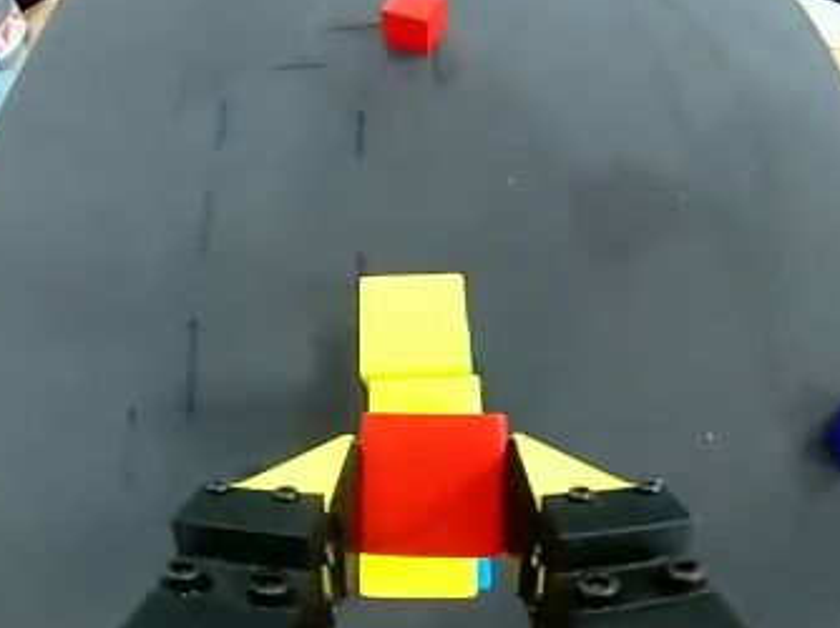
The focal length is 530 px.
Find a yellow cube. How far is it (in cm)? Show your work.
Pixel: (411, 312)
Edges: (360, 329), (466, 323)
Apparent size = √((466 − 360)² + (329 − 323)²) = 106 px
Real size ≈ 3.0 cm
Distance from the camera = focal length × real size / apparent size = 530 × 3.0 / 106 = 15.0 cm
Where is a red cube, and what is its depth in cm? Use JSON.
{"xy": [416, 11], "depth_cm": 29.2}
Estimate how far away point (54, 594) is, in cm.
17.1
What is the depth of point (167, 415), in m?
0.219
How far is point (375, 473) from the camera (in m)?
0.098
